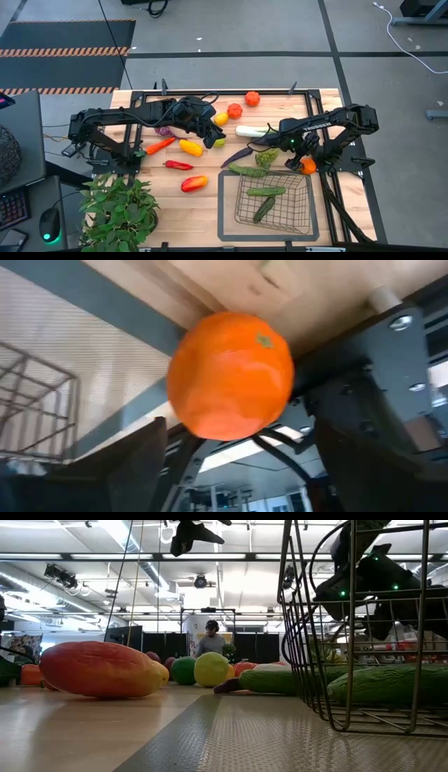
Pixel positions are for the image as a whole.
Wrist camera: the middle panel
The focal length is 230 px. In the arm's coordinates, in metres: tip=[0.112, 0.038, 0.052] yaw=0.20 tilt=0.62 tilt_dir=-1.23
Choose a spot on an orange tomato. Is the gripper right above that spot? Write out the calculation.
Orange tomato: pixel (231, 375)
Going straight down, the gripper lands at: (245, 424)
Error right in the picture ~ -0.006 m
Error up in the picture ~ 0.023 m
Picture right, in the arm's axes = (cos(yaw), sin(yaw)) = (cos(0.20), sin(0.20)) = (0.980, 0.199)
Picture up, in the arm's axes = (-sin(yaw), cos(yaw)) = (-0.199, 0.980)
Move = error right * picture right + error up * picture up = -0.006 * (0.980, 0.199) + 0.023 * (-0.199, 0.980) = (-0.010, 0.021) m
New position = tip + move = (0.112, 0.038) + (-0.010, 0.021) = (0.102, 0.059) m
Distance to move = sqrt((-0.010)**2 + 0.021**2) = 0.023 m
Lined up (within 0.02 m)? 0.023 >= 0.02, so no
